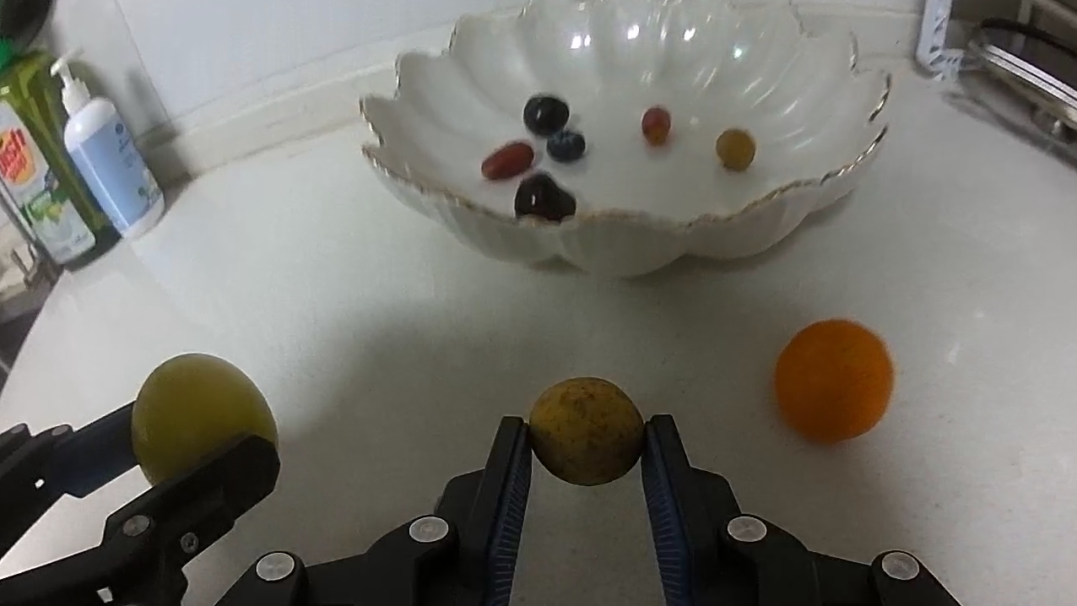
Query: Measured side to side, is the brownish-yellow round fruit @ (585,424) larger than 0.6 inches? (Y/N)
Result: Y
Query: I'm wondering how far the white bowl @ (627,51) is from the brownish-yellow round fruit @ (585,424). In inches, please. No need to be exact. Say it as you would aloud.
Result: thirteen inches
